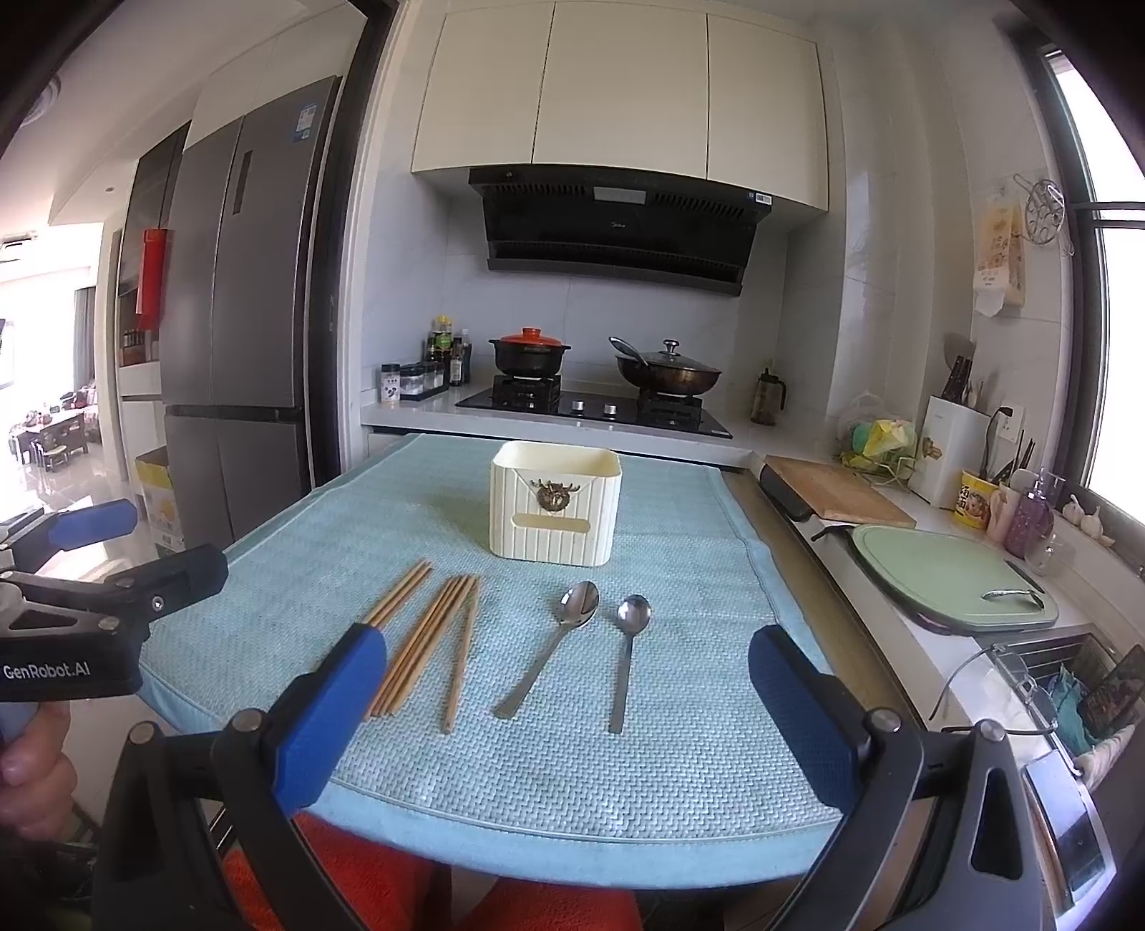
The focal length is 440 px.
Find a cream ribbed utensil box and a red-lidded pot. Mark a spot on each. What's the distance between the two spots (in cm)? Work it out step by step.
Cream ribbed utensil box: pixel (554, 495), depth ≈ 53.8 cm
Red-lidded pot: pixel (527, 354), depth ≈ 124.9 cm
Offset in the image plane ≈ 42.9 cm
Depth offset = 124.9 − 53.8 = 71.1 cm
Straight-line distance = √(offset in the image plane² + depth offset²) = √(42.9² + 71.1²) = 83.0 cm
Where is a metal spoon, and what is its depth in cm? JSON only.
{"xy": [578, 606], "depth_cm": 46.6}
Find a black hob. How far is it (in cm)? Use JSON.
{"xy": [530, 395], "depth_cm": 129.3}
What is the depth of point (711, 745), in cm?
31.1
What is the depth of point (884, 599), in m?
0.41
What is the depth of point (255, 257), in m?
0.92
